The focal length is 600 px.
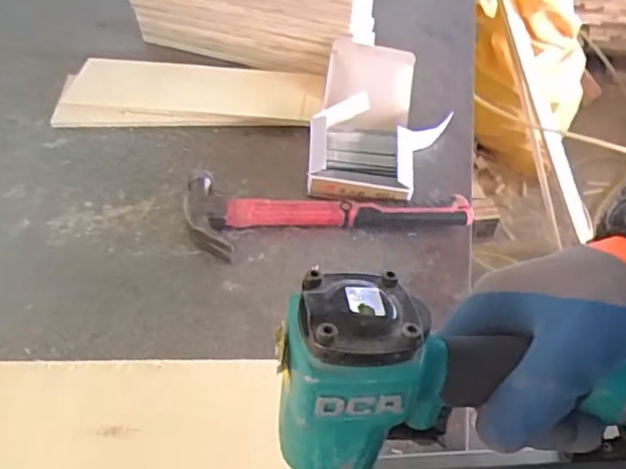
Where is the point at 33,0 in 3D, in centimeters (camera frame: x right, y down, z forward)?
(-42.6, -35.7, 92.0)

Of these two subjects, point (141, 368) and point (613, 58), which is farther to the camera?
point (613, 58)

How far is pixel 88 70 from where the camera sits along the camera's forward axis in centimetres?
84.7

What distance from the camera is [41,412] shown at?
393 mm

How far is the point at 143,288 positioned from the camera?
0.616 m

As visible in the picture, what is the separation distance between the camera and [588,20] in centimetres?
224.0

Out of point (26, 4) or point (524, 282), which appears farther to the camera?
point (26, 4)

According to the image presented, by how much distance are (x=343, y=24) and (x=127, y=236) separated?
0.427m

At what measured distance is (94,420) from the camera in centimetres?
39.1

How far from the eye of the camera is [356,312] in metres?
0.258

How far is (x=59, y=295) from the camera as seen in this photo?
61.2 cm

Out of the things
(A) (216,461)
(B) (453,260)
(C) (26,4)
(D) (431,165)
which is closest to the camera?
(A) (216,461)

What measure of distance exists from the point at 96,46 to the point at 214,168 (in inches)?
15.24

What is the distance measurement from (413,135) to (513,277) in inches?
19.70

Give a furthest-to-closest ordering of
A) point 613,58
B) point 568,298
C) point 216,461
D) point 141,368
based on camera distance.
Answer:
point 613,58 → point 141,368 → point 216,461 → point 568,298

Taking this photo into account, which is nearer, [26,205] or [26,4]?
[26,205]

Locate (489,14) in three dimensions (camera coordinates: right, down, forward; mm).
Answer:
(498, -620, 1698)

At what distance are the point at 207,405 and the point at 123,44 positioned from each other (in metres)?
0.769

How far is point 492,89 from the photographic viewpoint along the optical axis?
164.7cm

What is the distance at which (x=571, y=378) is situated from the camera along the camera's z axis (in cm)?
26.9

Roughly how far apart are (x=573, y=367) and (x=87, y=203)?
58.3 centimetres

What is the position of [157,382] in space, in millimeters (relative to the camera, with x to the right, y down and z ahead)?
(-105, 100, 406)

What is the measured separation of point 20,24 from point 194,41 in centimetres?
25.5
